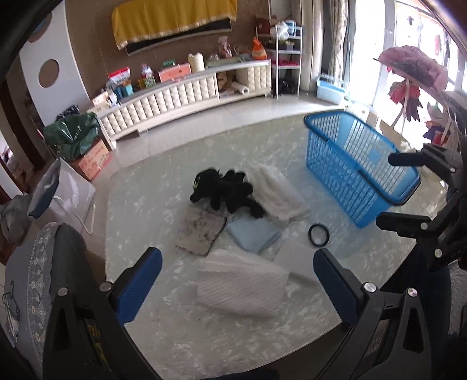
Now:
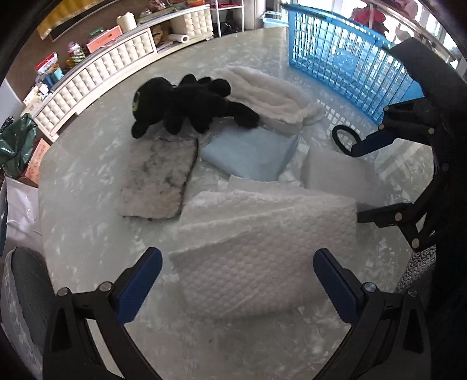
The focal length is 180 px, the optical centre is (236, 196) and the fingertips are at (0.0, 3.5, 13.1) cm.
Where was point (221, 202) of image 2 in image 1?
[225, 256]
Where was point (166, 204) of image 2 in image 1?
[201, 247]
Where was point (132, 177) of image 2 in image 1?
[186, 227]
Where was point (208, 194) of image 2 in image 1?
[221, 251]
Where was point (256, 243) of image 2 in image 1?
[234, 277]
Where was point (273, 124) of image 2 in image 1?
[272, 217]
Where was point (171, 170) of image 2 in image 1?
[208, 230]
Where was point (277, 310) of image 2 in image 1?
[235, 311]
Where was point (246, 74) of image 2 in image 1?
[267, 176]
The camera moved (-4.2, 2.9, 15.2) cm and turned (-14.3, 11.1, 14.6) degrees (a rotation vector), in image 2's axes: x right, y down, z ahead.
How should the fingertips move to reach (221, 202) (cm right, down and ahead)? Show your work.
Same point in image 1: (225, 256)
Lens distortion: small
Corrected for the turn = (225, 256) rotated by (14.3, -11.1, -14.6) degrees = (201, 215)
Parallax in x = 201 − 221 = -20 px
Pixels from centre = 201 − 236 = -35 px
Depth = (focal length × move right − pixels from centre × move ahead) / parallax = (180 × (-4.2) − (-35) × 15.2) / (-20) = (-756 − (-532)) / (-20) = -224 / (-20) = 11.2 cm
Right of the camera = (x − centre x) × depth / focal length = (221 − 236) × 11.2 / 180 = -0.9 cm
Down from the camera = (y − centre y) × depth / focal length = (202 − 196) × 11.2 / 180 = 0.4 cm
Offset = (right, down, depth) − fingertips = (-0.9, 0.4, 11.2) − (0.0, 3.5, 13.1) = (-0.9, -3.1, -1.9) cm
Between the fingers? no
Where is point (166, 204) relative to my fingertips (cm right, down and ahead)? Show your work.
Same point in image 1: (201, 247)
Lens distortion: too large to triangulate
Depth by eye ≈ 15.7 cm
Right of the camera ≈ -6.4 cm
Down from the camera ≈ 0.8 cm
Offset = (right, down, depth) − fingertips = (-6.4, 0.8, 15.7) − (0.0, 3.5, 13.1) = (-6.4, -2.7, 2.6) cm
Between the fingers? no
